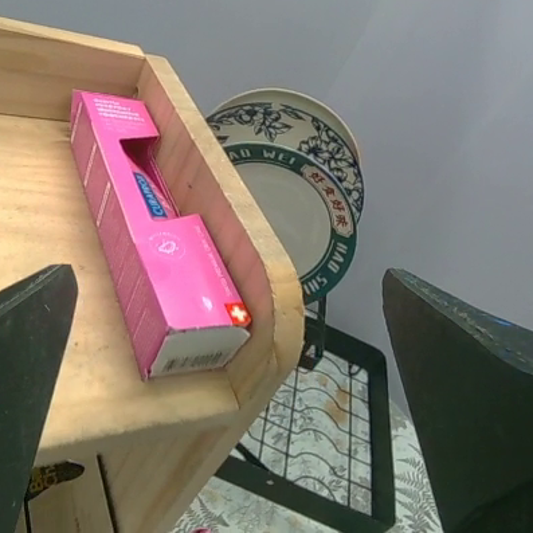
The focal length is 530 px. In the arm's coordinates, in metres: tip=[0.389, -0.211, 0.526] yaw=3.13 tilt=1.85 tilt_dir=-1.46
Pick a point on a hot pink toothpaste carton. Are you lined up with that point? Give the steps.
Hot pink toothpaste carton: pixel (187, 318)
Spot straight below the gripper: (146, 430)
Error right in the picture ≈ 0.001 m
Error up in the picture ≈ 0.024 m
Picture right, in the arm's axes = (cos(yaw), sin(yaw)) = (cos(3.13), sin(3.13)) = (-1.000, 0.012)
Picture up, in the arm's axes = (-sin(yaw), cos(yaw)) = (-0.012, -1.000)
Move = error right × picture right + error up × picture up = 0.001 × (-1.000, 0.012) + 0.024 × (-0.012, -1.000) = (-0.001, -0.024) m
Goal = tip + move = (0.389, -0.211) + (-0.001, -0.024) = (0.388, -0.235) m
Length of the move = √((-0.001)² + (-0.024)²) = 0.024 m
Lined up (within 0.02 m)? 0.024 ≥ 0.02, so no
